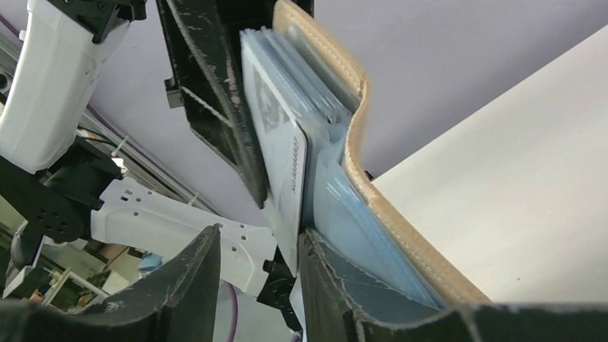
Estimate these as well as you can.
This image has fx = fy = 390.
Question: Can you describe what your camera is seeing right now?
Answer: Dark gripper fingers are in front of a tan-edged holder with clear plastic sleeves and a printed card, with a white and black robot arm and a pale surface around it.

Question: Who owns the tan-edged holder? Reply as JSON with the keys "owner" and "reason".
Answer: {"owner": null, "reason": "The photo can't show who owns it."}

Question: How far must the arm move sideways so the gripper is aligned with the printed card at pixel (280,150) in cm? Just the number. Count left as positive.
Answer: -0.7

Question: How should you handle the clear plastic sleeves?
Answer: Gently, without creasing or tearing them.

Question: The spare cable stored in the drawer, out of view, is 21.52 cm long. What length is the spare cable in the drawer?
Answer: The spare cable is 21.52 cm long.

